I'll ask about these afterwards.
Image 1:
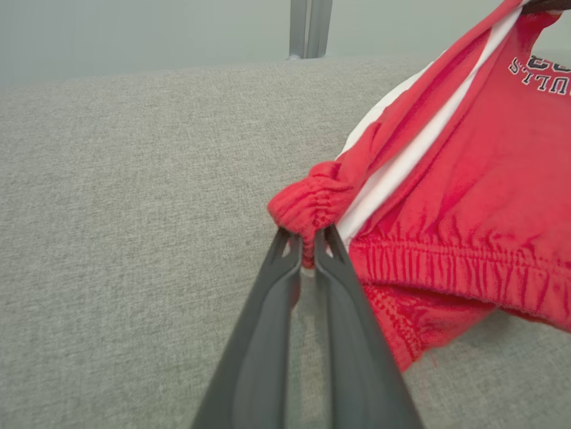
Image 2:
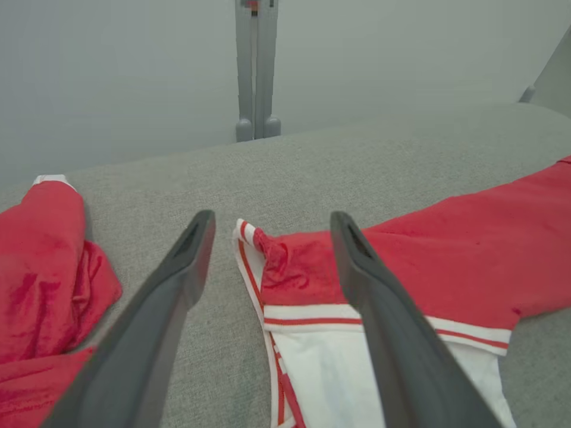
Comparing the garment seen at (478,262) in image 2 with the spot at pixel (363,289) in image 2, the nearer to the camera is the spot at pixel (363,289) in image 2.
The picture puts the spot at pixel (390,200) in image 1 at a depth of 4.9 inches.
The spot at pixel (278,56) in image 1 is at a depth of 22.7 inches.
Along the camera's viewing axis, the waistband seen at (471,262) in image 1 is 3.9 inches out.
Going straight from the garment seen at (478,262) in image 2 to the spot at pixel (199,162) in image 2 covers 11.7 inches.
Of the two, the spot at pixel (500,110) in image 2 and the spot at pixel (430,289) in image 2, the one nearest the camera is the spot at pixel (430,289) in image 2.
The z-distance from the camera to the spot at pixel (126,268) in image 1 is 5.4 inches.
